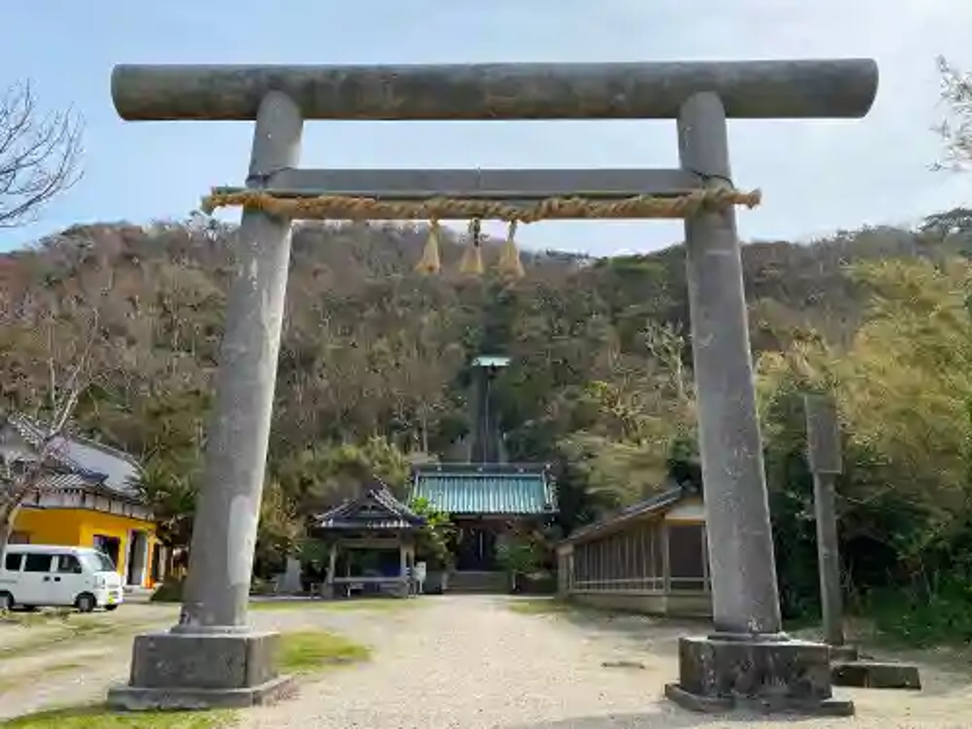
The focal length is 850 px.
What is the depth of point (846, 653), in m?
7.555
